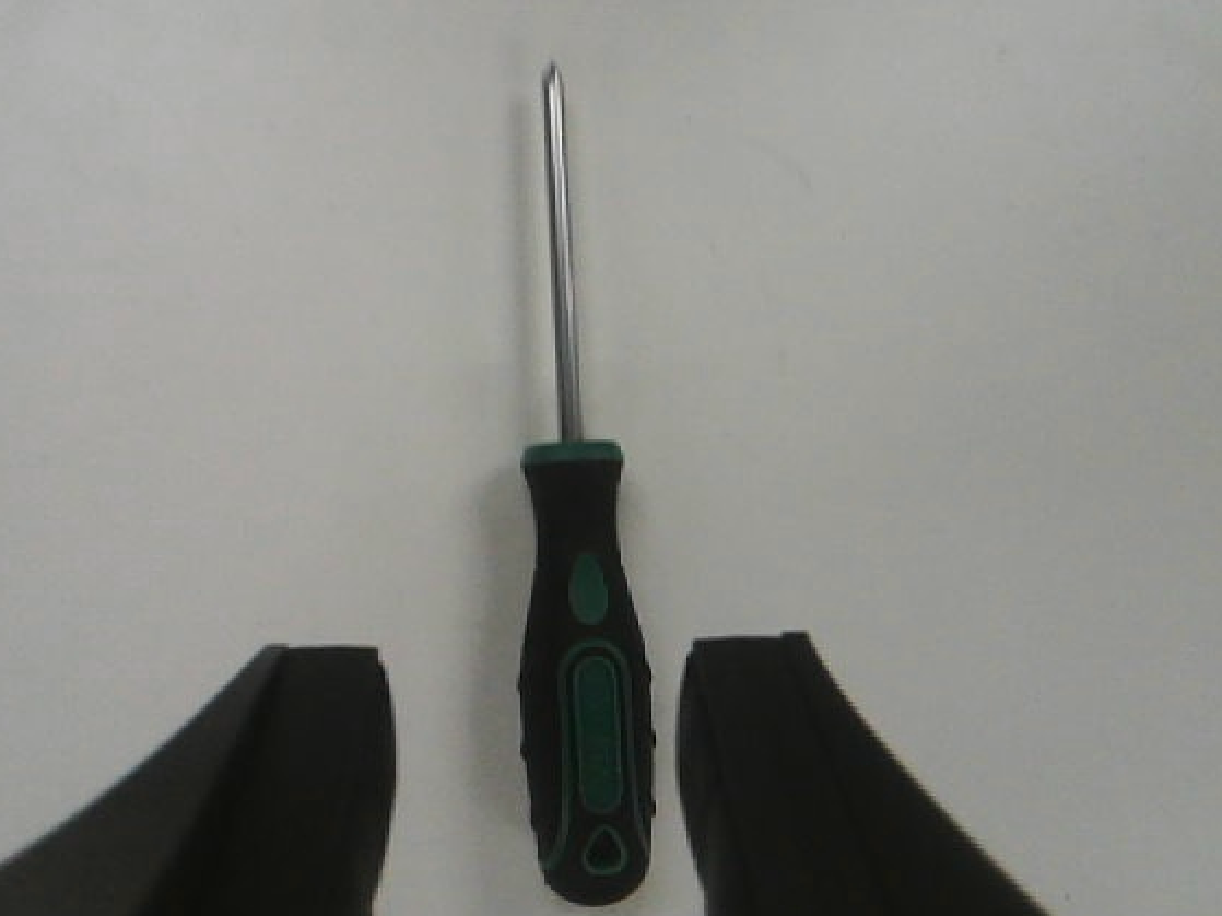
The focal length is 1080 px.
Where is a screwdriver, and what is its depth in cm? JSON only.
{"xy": [584, 676], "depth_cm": 24.7}
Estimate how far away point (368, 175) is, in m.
0.282
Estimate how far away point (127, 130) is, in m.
0.274
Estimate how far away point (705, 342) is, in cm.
29.2
